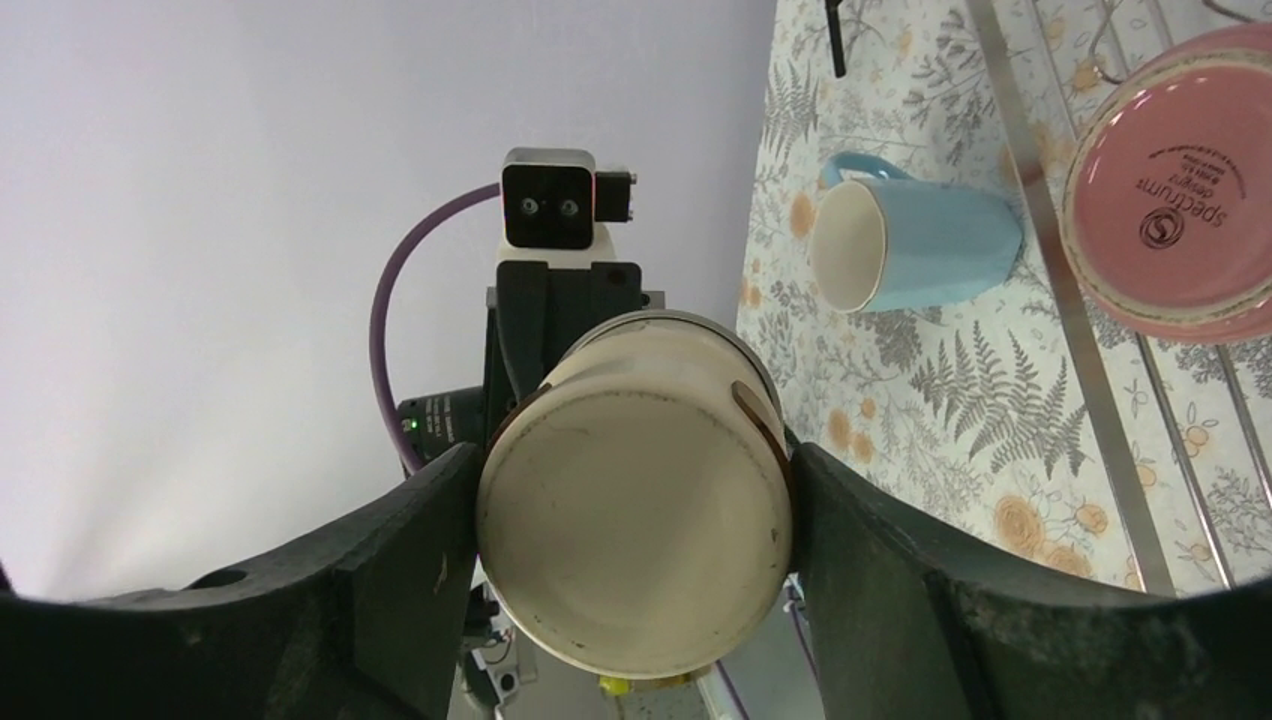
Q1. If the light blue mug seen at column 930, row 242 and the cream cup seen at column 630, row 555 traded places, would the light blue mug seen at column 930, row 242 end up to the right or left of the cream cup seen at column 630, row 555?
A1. left

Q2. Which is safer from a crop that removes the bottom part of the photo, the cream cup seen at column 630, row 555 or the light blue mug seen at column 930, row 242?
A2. the light blue mug

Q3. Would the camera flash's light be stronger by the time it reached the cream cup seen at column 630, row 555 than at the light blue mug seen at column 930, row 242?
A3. yes

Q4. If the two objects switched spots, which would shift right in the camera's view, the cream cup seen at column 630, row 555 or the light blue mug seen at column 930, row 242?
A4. the cream cup

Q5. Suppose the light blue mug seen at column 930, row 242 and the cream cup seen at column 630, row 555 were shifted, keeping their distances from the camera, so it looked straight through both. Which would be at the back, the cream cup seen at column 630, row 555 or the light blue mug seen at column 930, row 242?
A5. the light blue mug

